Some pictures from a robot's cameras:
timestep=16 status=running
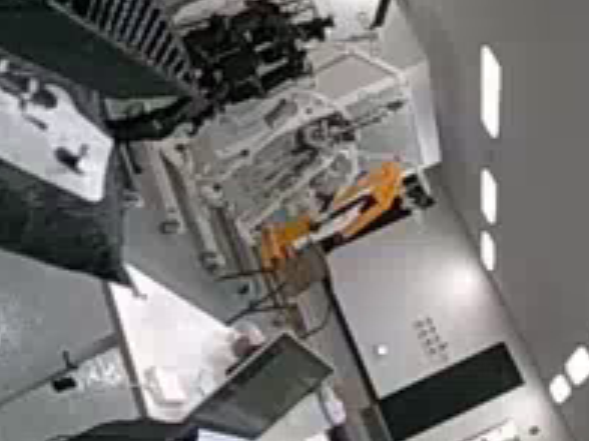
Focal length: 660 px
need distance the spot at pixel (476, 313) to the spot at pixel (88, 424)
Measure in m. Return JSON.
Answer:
{"estimate_m": 6.02}
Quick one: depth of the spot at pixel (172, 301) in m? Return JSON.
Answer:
{"estimate_m": 1.40}
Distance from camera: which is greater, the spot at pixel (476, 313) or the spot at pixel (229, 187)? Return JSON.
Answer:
{"estimate": "spot at pixel (476, 313)"}
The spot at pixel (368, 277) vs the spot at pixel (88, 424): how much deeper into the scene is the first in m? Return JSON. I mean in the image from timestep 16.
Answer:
{"estimate_m": 5.45}
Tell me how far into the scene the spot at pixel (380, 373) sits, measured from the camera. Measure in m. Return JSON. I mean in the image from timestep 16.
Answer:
{"estimate_m": 7.70}
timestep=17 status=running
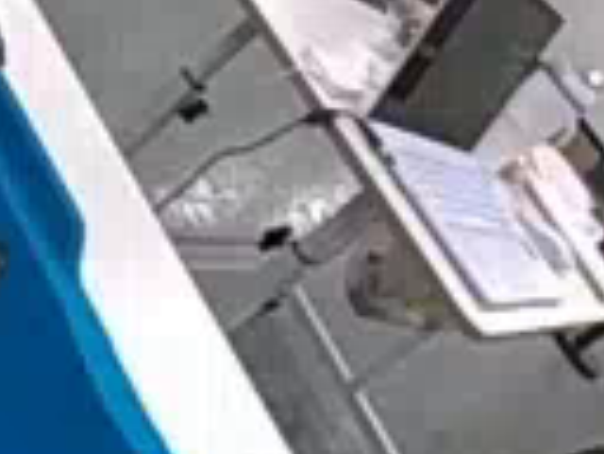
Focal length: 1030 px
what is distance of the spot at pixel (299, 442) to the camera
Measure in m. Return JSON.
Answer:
{"estimate_m": 2.13}
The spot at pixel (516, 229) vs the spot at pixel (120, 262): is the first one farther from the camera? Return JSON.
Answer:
{"estimate": true}
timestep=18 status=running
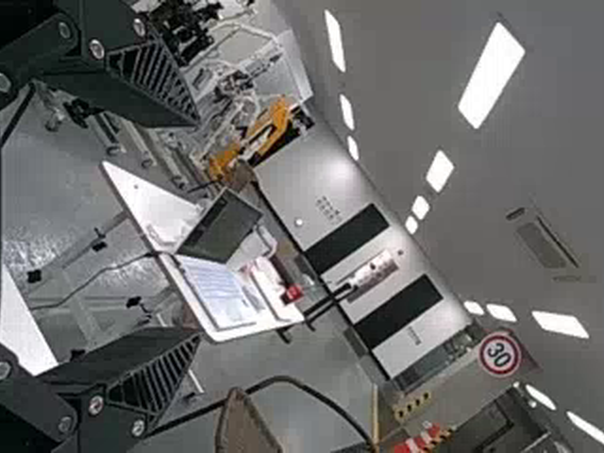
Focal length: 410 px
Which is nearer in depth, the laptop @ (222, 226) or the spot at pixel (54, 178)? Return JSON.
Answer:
{"estimate": "laptop @ (222, 226)"}
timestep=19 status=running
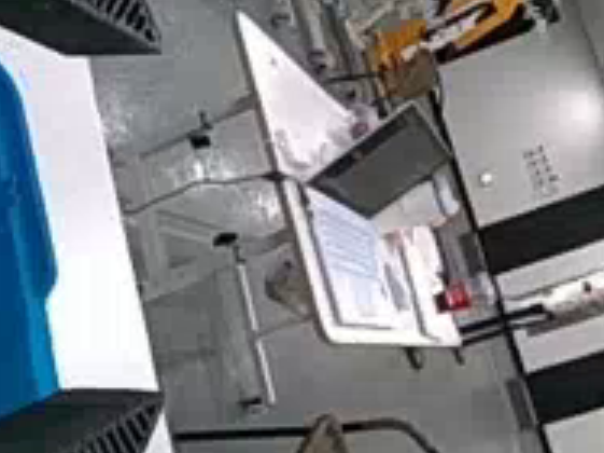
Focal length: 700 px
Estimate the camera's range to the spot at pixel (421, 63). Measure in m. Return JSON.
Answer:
{"estimate_m": 4.74}
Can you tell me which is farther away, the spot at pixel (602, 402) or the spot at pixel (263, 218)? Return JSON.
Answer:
{"estimate": "spot at pixel (602, 402)"}
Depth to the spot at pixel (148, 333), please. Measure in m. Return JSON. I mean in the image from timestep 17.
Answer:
{"estimate_m": 0.43}
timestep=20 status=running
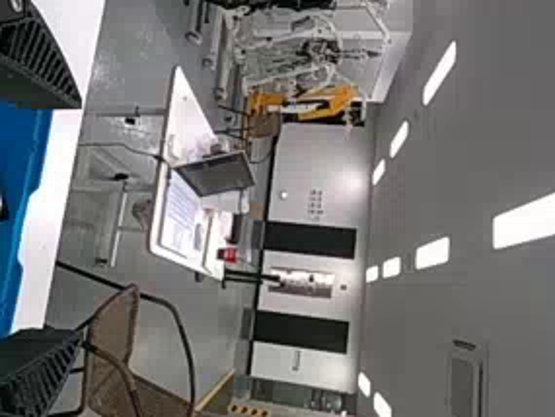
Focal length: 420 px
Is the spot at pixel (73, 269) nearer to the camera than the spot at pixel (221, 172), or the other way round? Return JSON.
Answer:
{"estimate": "spot at pixel (221, 172)"}
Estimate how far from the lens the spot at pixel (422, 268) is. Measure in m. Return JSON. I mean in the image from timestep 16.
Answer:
{"estimate_m": 7.81}
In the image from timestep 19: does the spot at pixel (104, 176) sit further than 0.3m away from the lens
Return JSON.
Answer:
{"estimate": true}
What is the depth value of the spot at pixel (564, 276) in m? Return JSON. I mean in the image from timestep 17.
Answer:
{"estimate_m": 1.46}
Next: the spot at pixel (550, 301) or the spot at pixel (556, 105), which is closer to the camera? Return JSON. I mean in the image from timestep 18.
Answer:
{"estimate": "spot at pixel (556, 105)"}
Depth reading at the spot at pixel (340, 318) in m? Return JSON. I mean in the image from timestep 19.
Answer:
{"estimate_m": 1.14}
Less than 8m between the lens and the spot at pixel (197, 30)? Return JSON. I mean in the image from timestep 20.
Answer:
{"estimate": true}
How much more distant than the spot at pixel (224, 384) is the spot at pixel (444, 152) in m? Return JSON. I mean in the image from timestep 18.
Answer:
{"estimate_m": 1.91}
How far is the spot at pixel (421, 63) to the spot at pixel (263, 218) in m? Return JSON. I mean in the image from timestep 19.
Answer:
{"estimate_m": 2.21}
